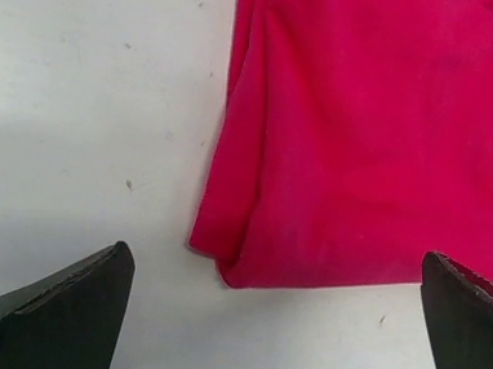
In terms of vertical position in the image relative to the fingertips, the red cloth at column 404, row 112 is further up.
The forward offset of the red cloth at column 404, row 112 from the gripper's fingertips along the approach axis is 0.102 m.
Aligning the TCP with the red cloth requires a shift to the right.
